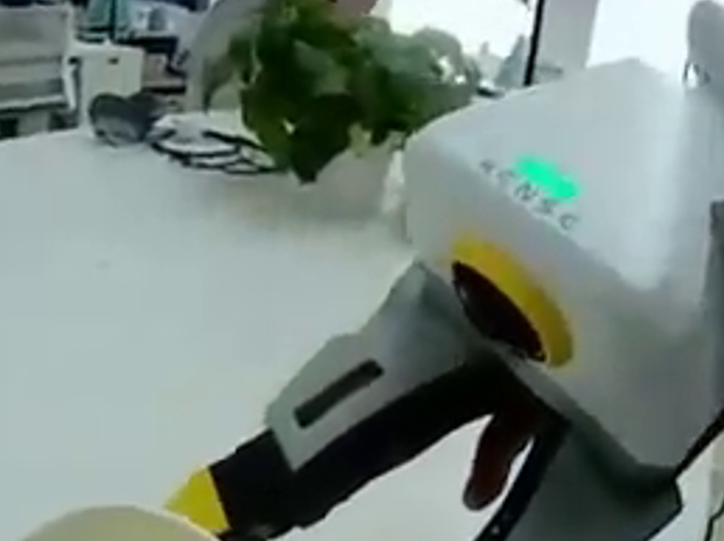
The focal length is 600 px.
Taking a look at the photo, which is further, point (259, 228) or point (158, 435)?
point (259, 228)

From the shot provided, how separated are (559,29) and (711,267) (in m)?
5.527

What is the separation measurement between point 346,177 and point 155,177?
0.960ft

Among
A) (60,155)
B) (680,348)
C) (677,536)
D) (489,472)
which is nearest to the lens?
(680,348)

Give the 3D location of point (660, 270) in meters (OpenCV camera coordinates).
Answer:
(0.041, -0.001, 0.075)

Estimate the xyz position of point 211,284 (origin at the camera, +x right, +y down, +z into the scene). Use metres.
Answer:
(-0.151, 0.013, 0.586)

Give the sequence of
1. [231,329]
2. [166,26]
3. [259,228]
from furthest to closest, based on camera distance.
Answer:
[166,26] > [259,228] > [231,329]

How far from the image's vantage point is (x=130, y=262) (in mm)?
603

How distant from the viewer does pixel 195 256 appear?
0.642 metres

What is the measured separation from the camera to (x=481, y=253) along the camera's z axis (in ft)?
0.306

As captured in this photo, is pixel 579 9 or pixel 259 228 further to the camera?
pixel 579 9

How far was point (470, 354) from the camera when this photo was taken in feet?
0.505

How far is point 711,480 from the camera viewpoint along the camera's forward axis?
44.3cm

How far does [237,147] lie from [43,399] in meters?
0.780

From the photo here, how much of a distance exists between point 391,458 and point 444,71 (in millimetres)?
688

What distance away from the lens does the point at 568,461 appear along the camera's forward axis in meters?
0.124

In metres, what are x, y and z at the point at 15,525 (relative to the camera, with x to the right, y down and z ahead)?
(-0.196, 0.147, 0.276)

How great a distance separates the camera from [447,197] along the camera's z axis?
3.76 inches

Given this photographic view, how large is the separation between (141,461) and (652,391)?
34.3 centimetres

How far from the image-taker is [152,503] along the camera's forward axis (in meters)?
0.322

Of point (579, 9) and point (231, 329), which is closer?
point (231, 329)

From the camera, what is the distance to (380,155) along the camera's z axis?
2.762ft

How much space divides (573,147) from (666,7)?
5.617 metres
